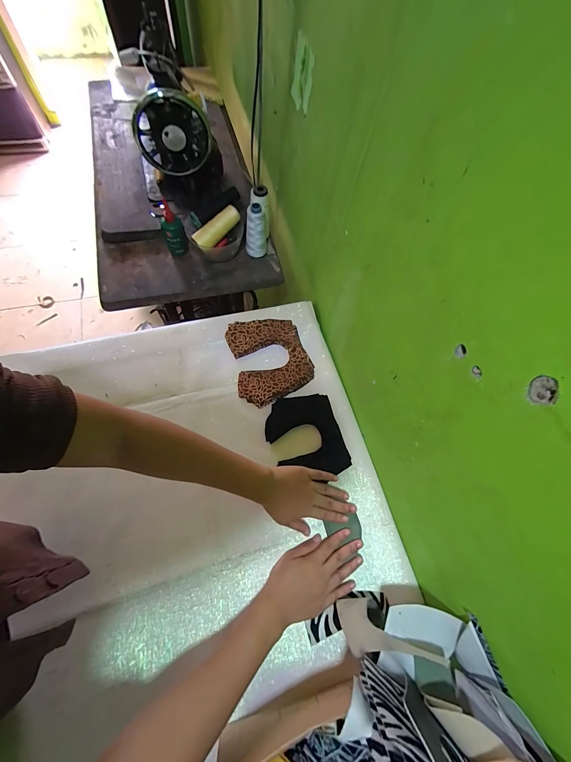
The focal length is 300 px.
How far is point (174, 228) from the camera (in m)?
0.622
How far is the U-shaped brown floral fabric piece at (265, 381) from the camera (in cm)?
57.6
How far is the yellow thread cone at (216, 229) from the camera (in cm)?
64.8
